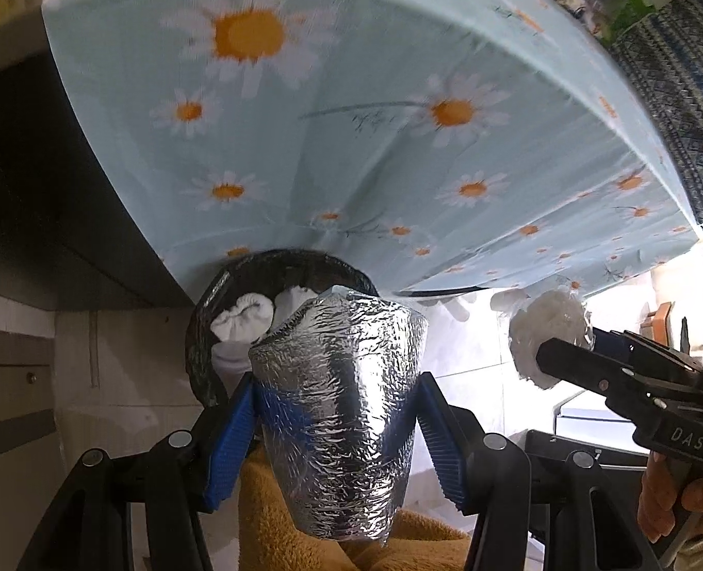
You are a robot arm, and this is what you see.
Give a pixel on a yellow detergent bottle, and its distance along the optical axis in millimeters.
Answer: I don't see the yellow detergent bottle anywhere in the frame.
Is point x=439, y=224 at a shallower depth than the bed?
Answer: There isn't a bed in this view.
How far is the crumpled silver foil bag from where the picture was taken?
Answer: About 85mm.
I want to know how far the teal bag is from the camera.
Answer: I can't find the teal bag in this picture.
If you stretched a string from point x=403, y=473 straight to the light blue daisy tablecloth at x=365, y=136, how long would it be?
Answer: About 163mm.
